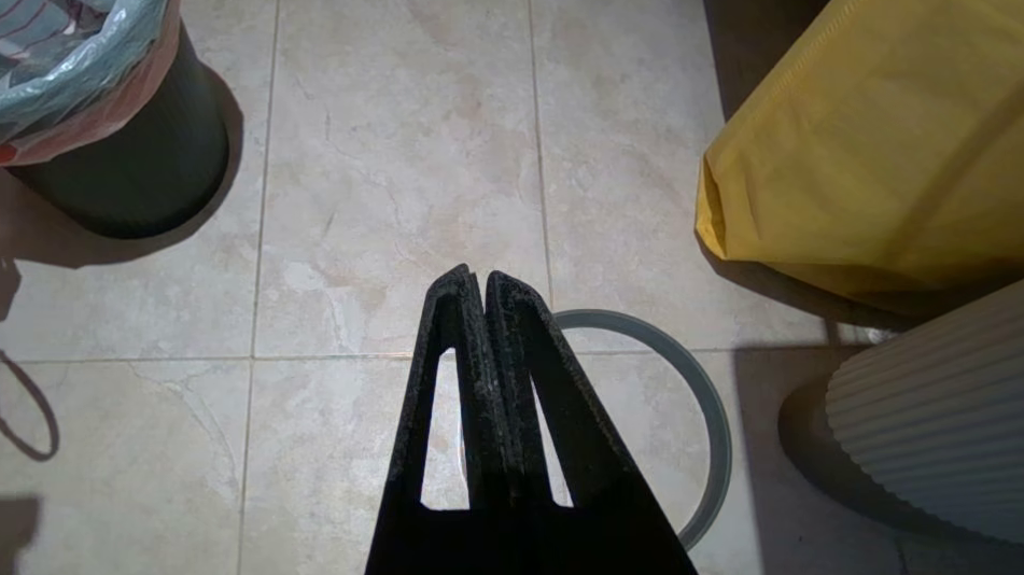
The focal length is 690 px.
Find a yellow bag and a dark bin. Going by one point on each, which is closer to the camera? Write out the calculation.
Yellow bag: pixel (910, 163), depth ≈ 50.5 cm
Dark bin: pixel (135, 181), depth ≈ 63.0 cm
Compare the depths: 50.5 < 63.0
Closer: yellow bag
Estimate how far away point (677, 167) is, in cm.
75.7
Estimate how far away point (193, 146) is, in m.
0.679
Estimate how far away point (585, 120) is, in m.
0.775
